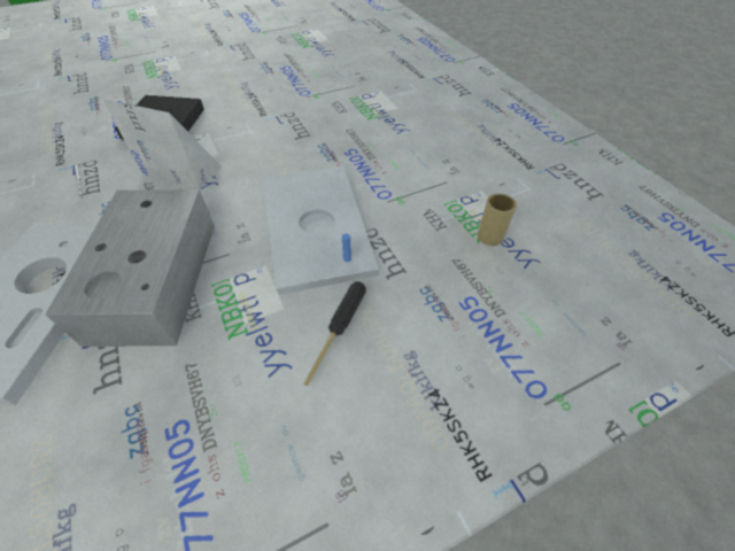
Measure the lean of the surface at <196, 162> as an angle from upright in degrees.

0

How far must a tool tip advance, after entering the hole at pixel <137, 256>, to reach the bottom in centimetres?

1.2

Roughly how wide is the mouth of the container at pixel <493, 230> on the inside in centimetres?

2.5

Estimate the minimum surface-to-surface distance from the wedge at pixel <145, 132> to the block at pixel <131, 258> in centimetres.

6.6

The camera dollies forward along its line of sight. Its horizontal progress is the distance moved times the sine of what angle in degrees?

39

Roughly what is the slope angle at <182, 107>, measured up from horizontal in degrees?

0

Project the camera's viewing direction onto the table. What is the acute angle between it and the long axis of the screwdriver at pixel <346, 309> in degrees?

23

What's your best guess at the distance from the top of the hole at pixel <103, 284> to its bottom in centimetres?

0.3

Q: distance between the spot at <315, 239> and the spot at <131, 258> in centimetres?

17.4

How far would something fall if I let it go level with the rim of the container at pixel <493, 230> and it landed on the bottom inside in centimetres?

4.7

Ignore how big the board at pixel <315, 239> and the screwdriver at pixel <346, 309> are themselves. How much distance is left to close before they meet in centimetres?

1.0

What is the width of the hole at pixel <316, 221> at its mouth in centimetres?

4.0

